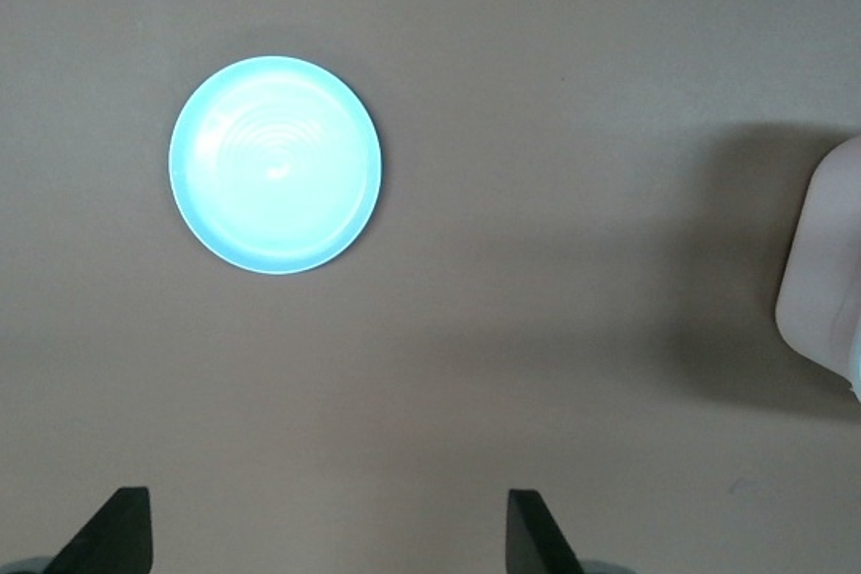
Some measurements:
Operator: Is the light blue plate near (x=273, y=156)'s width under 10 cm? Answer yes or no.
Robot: no
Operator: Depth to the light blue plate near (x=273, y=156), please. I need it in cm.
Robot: Depth: 53 cm.
